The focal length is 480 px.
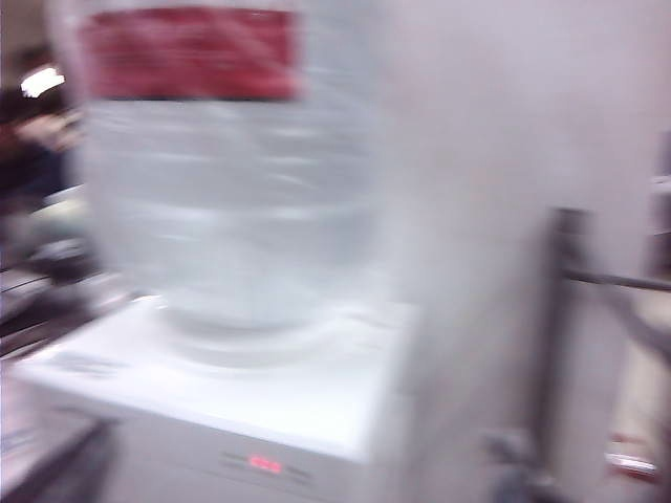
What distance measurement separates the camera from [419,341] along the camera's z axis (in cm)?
52.4

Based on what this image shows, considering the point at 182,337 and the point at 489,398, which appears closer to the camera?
the point at 182,337

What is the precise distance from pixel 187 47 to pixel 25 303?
73.4cm

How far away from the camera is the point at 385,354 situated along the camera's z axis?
427 millimetres

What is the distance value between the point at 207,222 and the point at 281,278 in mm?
74

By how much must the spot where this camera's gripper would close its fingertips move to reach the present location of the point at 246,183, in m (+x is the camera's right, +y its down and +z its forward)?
(-0.059, -0.084, 0.245)

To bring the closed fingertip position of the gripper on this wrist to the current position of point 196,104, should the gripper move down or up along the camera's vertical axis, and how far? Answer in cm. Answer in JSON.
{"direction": "up", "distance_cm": 13.5}

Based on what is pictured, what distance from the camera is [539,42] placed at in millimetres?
428

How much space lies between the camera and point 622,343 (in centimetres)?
49.0

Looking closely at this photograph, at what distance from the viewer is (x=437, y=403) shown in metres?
0.545

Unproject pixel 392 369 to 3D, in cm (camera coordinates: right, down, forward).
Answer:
(4.4, 10.3, 40.9)

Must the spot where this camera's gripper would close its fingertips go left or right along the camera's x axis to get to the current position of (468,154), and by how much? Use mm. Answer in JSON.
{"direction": "right", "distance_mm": 132}

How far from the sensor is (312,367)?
1.326 ft

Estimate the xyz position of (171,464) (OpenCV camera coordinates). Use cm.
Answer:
(-12.7, 16.0, 35.8)

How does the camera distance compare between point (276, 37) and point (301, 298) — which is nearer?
point (276, 37)

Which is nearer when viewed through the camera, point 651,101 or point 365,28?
point 365,28

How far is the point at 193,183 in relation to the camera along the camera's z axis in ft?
1.116

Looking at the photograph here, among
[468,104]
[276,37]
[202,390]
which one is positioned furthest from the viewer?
[468,104]

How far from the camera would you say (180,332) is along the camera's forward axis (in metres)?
0.430

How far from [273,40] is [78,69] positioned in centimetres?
14.3

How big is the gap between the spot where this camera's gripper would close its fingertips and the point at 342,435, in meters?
0.247

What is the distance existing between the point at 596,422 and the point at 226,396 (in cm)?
40.1

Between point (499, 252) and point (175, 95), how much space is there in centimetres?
33.5

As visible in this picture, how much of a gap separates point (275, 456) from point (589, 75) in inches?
16.28

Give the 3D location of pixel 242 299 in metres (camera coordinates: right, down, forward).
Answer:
(-0.080, 0.040, 0.384)

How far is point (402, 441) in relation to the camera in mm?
486

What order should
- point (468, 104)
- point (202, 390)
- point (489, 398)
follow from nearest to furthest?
1. point (202, 390)
2. point (468, 104)
3. point (489, 398)
